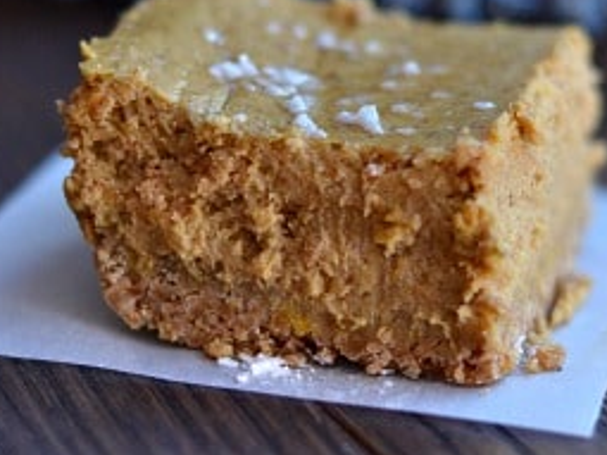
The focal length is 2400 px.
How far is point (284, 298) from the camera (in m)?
0.272
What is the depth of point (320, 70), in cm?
28.2
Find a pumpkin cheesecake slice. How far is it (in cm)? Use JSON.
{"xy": [334, 182], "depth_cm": 26.4}
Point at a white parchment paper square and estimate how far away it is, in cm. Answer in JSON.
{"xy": [74, 327], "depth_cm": 27.8}
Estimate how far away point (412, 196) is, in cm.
26.2
